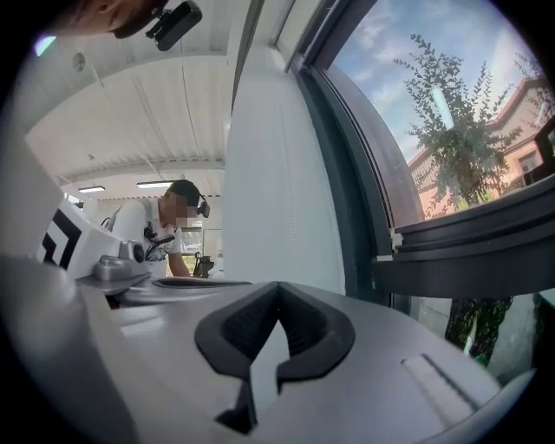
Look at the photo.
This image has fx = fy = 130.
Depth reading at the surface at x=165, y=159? 2.04 m
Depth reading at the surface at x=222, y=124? 1.64 m
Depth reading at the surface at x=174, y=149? 1.88 m
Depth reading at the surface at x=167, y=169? 2.11 m
